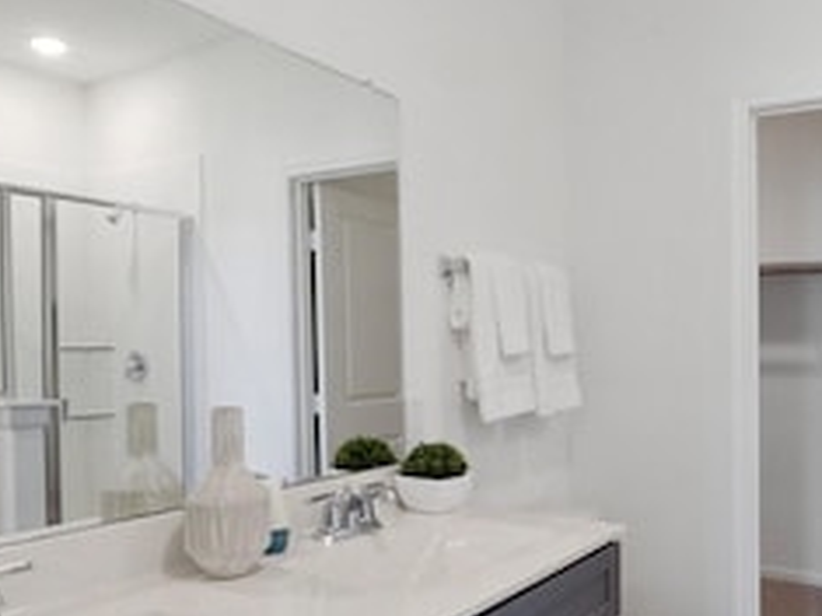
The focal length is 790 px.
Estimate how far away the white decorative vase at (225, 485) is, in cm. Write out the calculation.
Edge pixels: (240, 406), (213, 579)
Physical span ≈ 29.6 cm
Span in the image = √((240 − 213)² + (579 − 406)²) = 175 px
Depth = focal length × physical span / span in the image = 790 × 29.6 / 175 = 133.6 cm
